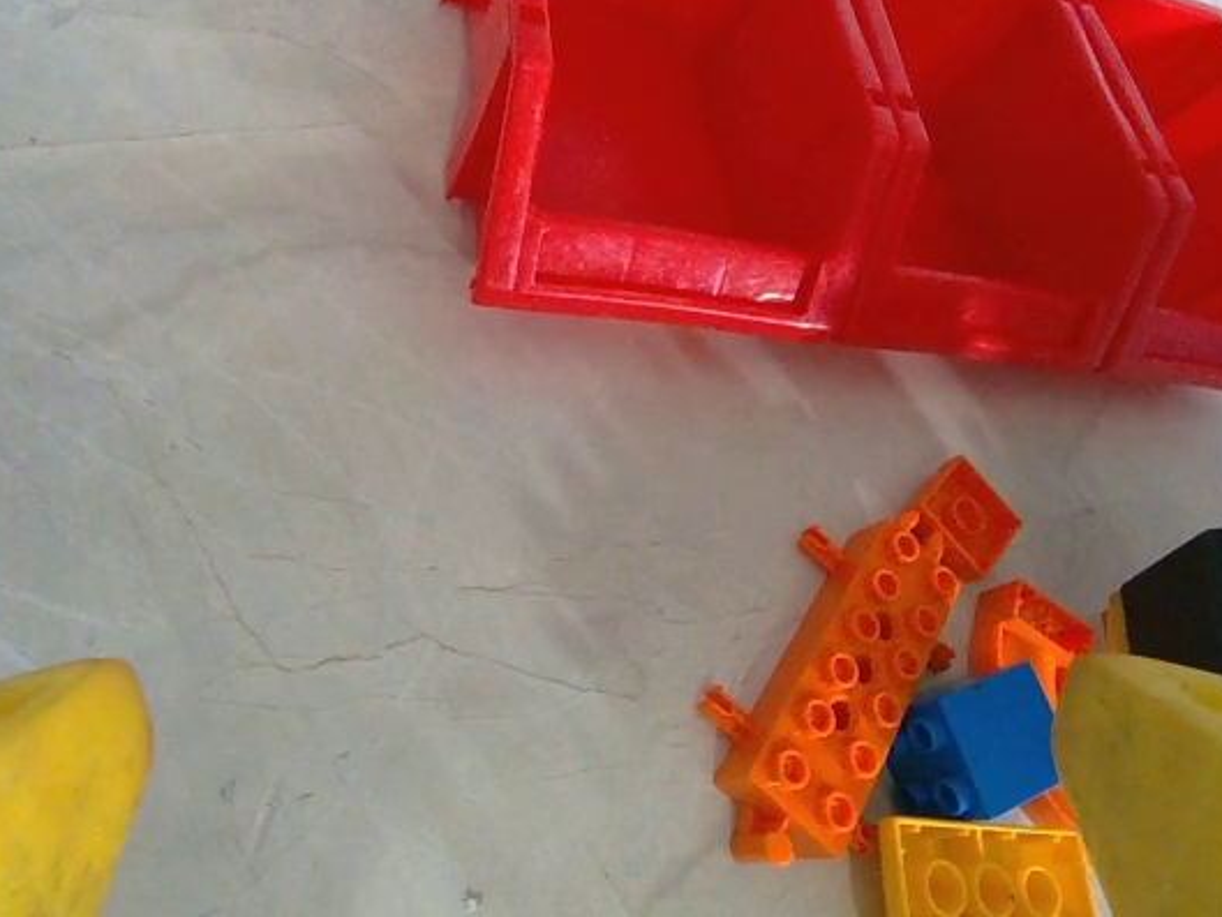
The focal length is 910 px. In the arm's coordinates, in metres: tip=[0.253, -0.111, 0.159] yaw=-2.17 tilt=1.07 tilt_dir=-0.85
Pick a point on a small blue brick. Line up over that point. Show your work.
Small blue brick: pixel (971, 749)
Spot straight below the gripper: (342, 828)
Offset right in the image ≈ 0.156 m
Offset up in the image ≈ 0.020 m
Image right, in the arm's axes = (cos(yaw), sin(yaw)) = (cos(-2.17), sin(-2.17)) = (-0.564, -0.826)
Image up, in the arm's axes = (-sin(yaw), cos(yaw)) = (0.826, -0.564)
Move = offset right × image right + offset up × image up = 0.156 × (-0.564, -0.826) + 0.020 × (0.826, -0.564) = (-0.071, -0.140) m
Goal = tip + move = (0.253, -0.111) + (-0.071, -0.140) = (0.182, -0.251) m
Distance to move = √((-0.071)² + (-0.140)²) = 0.157 m
Lined up before the move (within 0.02 m)? 0.157 ≥ 0.02, so no
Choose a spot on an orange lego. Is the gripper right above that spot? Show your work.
Orange lego: pixel (802, 765)
Spot straight below the gripper: (342, 828)
Offset right in the image ≈ 0.108 m
Offset up in the image ≈ 0.016 m
Image right, in the arm's axes = (cos(yaw), sin(yaw)) = (cos(-2.17), sin(-2.17)) = (-0.564, -0.826)
Image up, in the arm's axes = (-sin(yaw), cos(yaw)) = (0.826, -0.564)
Move = offset right × image right + offset up × image up = 0.108 × (-0.564, -0.826) + 0.016 × (0.826, -0.564) = (-0.048, -0.098) m
Goal = tip + move = (0.253, -0.111) + (-0.048, -0.098) = (0.205, -0.209) m
Distance to move = √((-0.048)² + (-0.098)²) = 0.109 m
Lined up (within 0.02 m)? 0.109 ≥ 0.02, so no
